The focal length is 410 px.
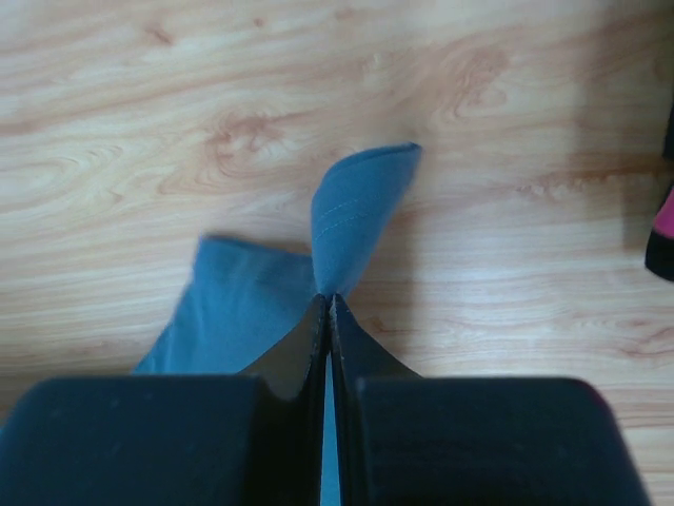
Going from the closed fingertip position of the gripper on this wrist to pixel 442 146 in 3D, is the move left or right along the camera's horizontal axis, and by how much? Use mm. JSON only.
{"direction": "right", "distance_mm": 55}

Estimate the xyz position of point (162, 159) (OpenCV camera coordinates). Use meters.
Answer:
(-0.096, -0.052, 0.230)

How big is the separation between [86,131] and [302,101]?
0.132 m

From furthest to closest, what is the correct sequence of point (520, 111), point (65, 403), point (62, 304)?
point (62, 304), point (520, 111), point (65, 403)

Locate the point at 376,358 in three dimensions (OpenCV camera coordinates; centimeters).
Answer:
(1.0, 2.3, 8.8)

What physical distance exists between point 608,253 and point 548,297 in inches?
1.33

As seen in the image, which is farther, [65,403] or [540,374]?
[540,374]

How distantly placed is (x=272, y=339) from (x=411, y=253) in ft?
0.289

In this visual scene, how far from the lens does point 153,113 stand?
226 mm

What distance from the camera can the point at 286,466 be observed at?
52 millimetres

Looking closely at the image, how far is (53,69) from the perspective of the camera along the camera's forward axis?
0.767 ft

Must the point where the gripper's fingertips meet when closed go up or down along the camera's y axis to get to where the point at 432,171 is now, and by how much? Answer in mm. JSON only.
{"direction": "up", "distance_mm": 60}

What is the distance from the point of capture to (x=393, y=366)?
0.086m

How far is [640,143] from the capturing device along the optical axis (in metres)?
0.181

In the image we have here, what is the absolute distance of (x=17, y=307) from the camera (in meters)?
0.268

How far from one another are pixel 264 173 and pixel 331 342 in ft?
0.450

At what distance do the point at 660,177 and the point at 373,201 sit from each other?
131mm

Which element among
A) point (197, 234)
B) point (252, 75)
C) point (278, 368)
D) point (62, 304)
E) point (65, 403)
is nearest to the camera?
point (65, 403)

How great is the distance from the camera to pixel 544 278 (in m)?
0.199

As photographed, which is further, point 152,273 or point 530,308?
point 152,273

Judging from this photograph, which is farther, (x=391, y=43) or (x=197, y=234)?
(x=197, y=234)

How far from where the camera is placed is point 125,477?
1.15 inches

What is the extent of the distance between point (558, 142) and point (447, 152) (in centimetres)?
5.1

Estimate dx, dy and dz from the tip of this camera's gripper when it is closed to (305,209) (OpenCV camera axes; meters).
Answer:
(-0.013, -0.043, 0.069)

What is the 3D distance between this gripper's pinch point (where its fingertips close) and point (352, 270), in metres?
0.022

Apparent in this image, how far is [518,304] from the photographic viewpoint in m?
0.204

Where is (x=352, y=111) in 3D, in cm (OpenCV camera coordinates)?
(1.0, -7.0, 20.5)
